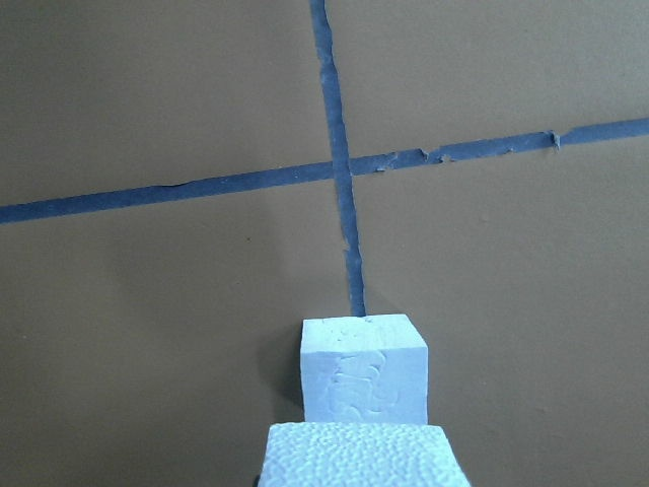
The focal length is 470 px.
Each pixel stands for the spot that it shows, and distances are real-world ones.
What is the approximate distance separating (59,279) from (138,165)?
0.265 feet

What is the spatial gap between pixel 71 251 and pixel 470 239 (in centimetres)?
23.2

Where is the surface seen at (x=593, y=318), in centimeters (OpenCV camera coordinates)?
(16.5, 4.5, 28.9)

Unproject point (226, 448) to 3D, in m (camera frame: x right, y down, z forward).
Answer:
(-0.060, 0.125, 0.288)

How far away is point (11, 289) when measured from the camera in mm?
271

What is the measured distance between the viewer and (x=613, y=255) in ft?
0.93

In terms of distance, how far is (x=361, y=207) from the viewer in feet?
0.90

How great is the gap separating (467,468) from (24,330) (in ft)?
0.92

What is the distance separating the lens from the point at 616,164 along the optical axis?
27.8 centimetres

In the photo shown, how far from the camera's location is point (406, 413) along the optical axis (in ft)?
0.75

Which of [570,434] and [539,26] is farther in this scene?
[570,434]

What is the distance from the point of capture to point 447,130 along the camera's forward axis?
27.2 cm

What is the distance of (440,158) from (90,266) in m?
0.21

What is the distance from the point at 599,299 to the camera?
28.8 centimetres

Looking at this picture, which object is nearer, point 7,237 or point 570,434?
point 7,237

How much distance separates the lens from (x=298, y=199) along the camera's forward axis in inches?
10.75

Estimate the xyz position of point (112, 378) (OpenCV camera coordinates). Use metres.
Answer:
(-0.127, 0.080, 0.280)

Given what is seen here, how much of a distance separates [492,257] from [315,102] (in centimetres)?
13.8

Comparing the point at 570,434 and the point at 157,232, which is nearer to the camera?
the point at 157,232

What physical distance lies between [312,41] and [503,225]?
0.503 ft

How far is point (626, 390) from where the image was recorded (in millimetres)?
295
